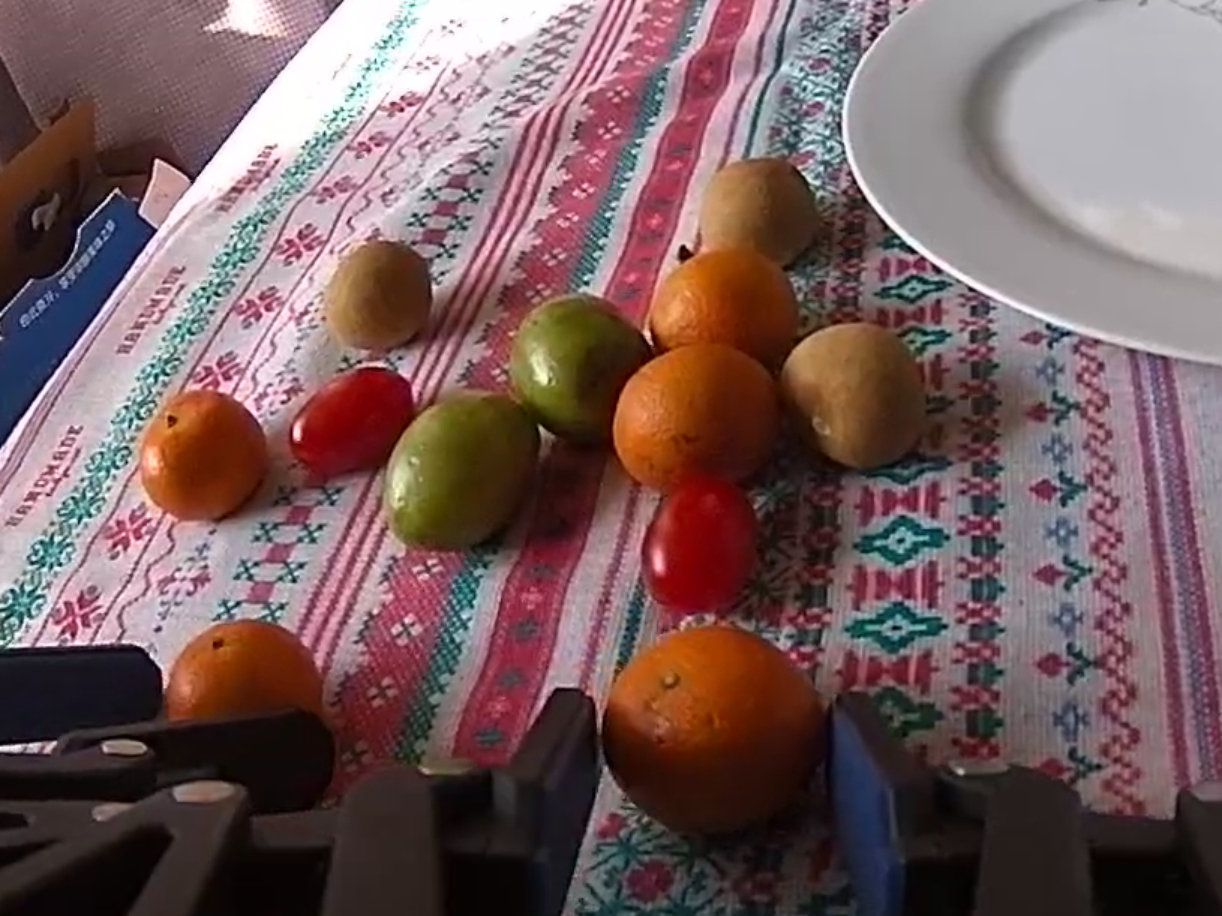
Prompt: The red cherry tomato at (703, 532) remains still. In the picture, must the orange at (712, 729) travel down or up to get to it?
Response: Up.

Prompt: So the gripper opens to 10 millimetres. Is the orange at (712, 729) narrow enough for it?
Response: No.

